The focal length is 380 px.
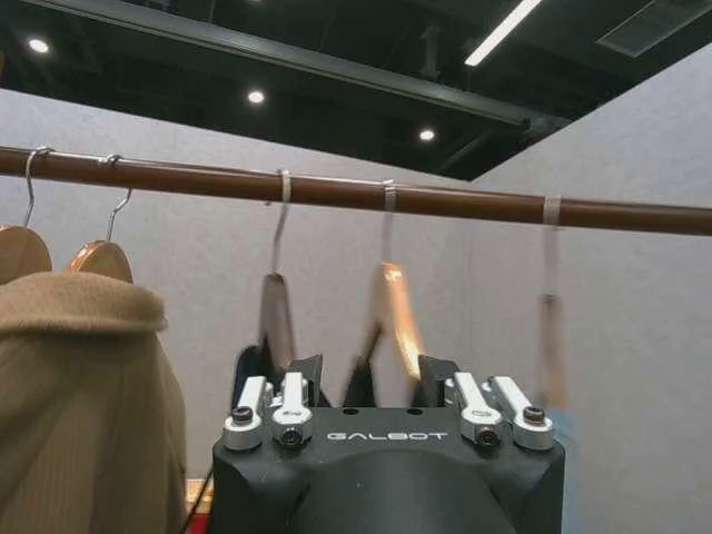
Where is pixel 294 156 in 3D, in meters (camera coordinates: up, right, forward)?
(0.464, -0.297, 1.860)

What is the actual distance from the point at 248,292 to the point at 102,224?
674 millimetres

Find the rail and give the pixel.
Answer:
(468, 204)

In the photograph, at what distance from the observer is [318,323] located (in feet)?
6.04

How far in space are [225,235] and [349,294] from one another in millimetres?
658

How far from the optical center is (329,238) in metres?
1.94

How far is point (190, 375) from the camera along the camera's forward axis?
1.67 m

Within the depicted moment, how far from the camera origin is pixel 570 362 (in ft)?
2.71

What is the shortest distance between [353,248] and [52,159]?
1.63 metres

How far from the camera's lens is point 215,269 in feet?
5.81

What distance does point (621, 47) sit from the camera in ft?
11.00

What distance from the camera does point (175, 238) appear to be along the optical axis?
1744mm

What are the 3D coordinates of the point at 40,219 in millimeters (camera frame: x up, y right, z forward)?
(135, -1305, 1566)

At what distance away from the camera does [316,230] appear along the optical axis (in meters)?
1.93

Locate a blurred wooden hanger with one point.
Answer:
(393, 316)

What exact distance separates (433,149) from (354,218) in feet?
7.95
